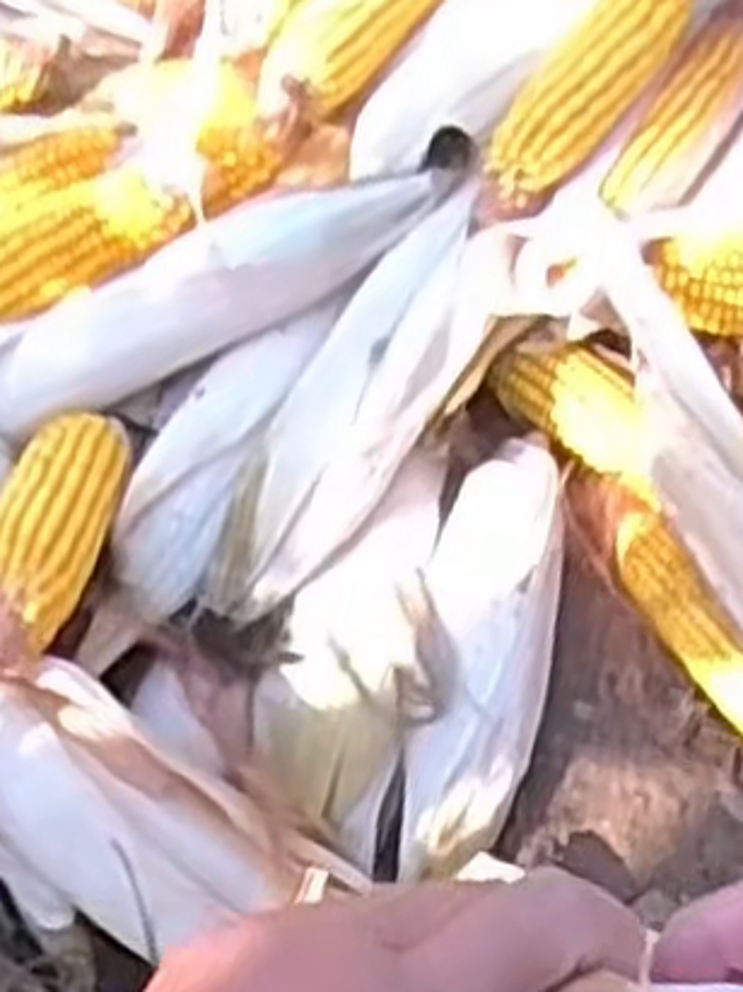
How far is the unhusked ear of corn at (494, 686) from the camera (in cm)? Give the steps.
Endpoints: (510, 441), (460, 869)
True size ≈ 18.8 cm
Size in the image = √((510 − 460)² + (869 − 441)²) = 431 px
Focal length ≈ 1690 px
Distance from the camera = focal length × true size / size in the image = 1690 × 18.8 / 431 = 73.7 cm
